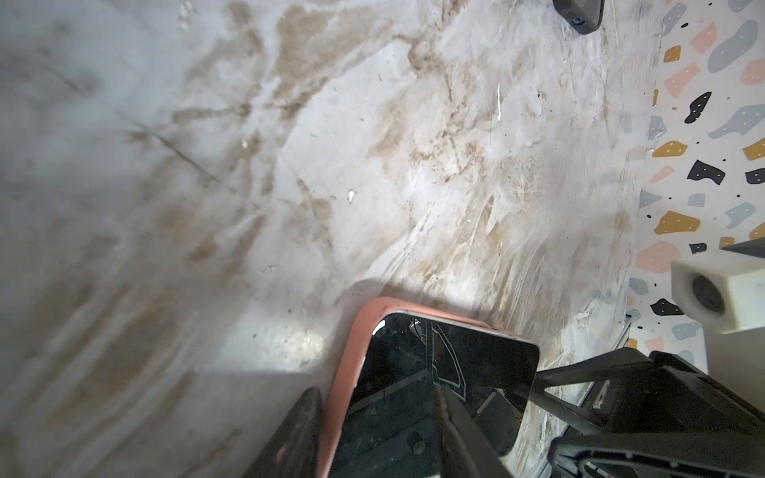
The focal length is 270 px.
Along the camera's viewing axis, the salmon-pink phone case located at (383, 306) is 10.2 cm out.
The in-plane displacement between the gripper axis and the salmon-pink phone case amounts to 0.3 cm to the right and 2.5 cm up.
